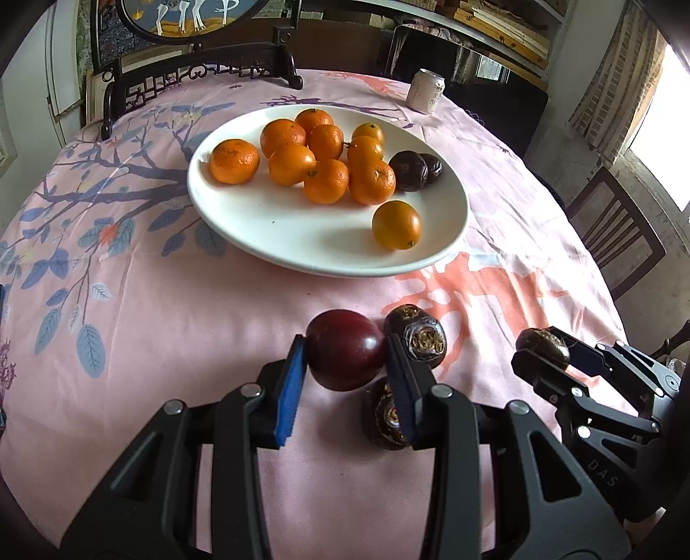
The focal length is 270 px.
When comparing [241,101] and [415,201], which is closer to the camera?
[415,201]

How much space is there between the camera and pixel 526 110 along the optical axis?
1005 mm

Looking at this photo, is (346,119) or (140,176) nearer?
(140,176)

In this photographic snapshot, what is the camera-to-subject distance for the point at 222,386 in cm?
13.0

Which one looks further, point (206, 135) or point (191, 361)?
point (206, 135)

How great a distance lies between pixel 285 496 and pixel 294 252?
156 mm

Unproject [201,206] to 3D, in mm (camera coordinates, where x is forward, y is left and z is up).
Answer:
(154, 95, 44)

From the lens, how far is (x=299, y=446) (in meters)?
0.120

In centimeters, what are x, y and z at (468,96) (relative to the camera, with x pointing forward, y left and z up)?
(182.2, -111.7, 161.2)

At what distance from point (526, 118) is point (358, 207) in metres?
1.540

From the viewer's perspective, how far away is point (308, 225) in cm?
20.2

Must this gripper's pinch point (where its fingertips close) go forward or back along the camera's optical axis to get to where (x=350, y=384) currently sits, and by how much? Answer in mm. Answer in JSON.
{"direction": "back", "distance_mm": 21}

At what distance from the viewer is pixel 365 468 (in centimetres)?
11.7

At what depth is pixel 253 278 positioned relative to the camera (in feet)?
0.566

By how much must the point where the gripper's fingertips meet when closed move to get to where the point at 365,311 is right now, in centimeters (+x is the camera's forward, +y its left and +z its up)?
(4.6, -1.4, 0.9)

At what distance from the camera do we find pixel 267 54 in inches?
15.03

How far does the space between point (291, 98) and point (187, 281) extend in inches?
14.43

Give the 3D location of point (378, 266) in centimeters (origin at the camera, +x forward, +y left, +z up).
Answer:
(18.6, -2.3, 0.5)

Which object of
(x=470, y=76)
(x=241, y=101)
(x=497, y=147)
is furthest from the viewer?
(x=470, y=76)

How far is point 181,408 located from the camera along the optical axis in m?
0.062

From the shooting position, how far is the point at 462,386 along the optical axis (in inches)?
6.12

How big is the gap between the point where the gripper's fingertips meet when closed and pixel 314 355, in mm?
25

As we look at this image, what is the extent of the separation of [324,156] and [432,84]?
35.2 cm

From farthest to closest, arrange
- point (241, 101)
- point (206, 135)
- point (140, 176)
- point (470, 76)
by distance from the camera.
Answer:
point (470, 76), point (241, 101), point (206, 135), point (140, 176)

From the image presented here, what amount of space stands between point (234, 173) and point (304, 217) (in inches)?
2.81

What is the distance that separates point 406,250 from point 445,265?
4.4 centimetres

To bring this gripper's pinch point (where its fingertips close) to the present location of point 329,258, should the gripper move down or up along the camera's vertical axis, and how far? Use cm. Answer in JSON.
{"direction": "up", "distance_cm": 4.5}
